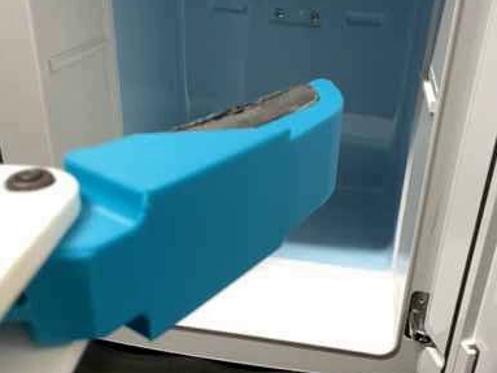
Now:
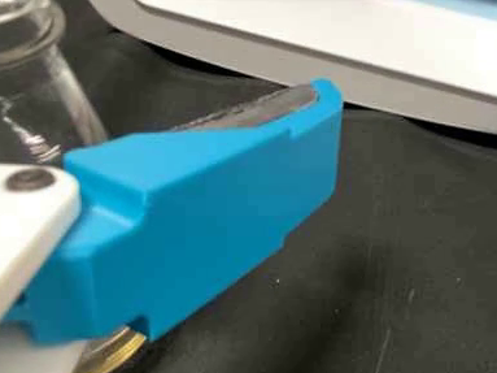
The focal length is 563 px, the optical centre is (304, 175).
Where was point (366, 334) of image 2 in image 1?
out of view
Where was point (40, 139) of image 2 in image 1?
out of view
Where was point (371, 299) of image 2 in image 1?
out of view
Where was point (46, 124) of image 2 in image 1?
out of view
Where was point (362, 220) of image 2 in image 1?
out of view
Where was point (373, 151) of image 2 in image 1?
out of view
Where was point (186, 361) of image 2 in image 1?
out of view
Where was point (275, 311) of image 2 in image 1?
out of view
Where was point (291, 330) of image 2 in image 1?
out of view
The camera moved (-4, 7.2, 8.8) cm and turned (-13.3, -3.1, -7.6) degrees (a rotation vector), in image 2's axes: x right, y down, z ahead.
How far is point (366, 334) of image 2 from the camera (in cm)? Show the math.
Same point in image 1: out of view, so can't triangulate
Estimated depth ≈ 19.9 cm
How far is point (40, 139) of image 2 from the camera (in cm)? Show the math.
Same point in image 1: out of view, so can't triangulate
Estimated depth ≈ 13.0 cm
